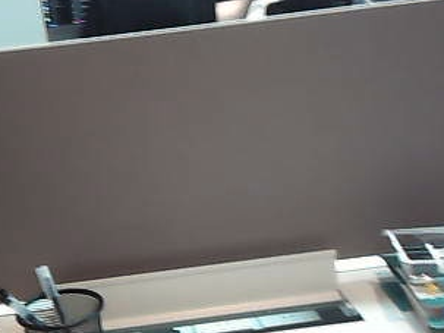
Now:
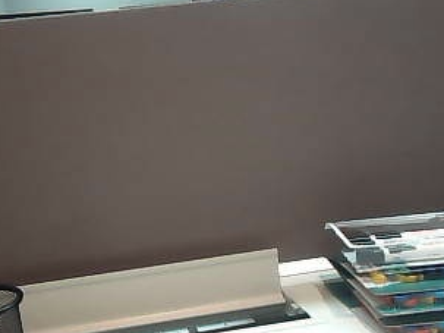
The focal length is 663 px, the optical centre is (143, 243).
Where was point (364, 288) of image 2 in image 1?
[416, 297]
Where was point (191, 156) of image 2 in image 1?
[257, 162]
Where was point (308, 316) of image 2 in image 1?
[362, 318]
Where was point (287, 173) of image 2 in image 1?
[349, 178]
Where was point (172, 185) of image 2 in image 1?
[237, 189]
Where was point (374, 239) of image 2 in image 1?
[429, 248]
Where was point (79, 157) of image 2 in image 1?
[152, 164]
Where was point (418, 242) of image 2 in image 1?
out of view
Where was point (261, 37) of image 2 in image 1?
[330, 50]
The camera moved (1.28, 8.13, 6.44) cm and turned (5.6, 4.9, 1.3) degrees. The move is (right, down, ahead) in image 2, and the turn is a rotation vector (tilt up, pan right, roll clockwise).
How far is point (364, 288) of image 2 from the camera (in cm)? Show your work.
In image 1: (416, 297)
Lens distortion: small
Without the rotation = (416, 297) rotated by (-5.6, -4.9, -1.3) degrees = (356, 355)
Disparity in y = 355 − 288 = 67 px
Pixels from centre = 355 − 243 = 112 px
Depth = (focal length × move down − pixels from centre × move ahead) ÷ disparity = (663 × 8.13 − 112 × 6.44) ÷ 67 = (5390.19 − 721.28) ÷ 67 = 4668.91 ÷ 67 = 69.7 cm
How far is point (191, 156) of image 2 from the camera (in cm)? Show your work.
In image 1: (257, 162)
Lens distortion: small
Without the rotation = (257, 162) rotated by (-5.6, -4.9, -1.3) degrees = (198, 226)
Disparity in y = 226 − 156 = 70 px
Pixels from centre = 226 − 243 = -17 px
Depth = (focal length × move down − pixels from centre × move ahead) ÷ disparity = (663 × 8.13 − (-17) × 6.44) ÷ 70 = (5390.19 − (-109.48)) ÷ 70 = 5499.67 ÷ 70 = 78.6 cm
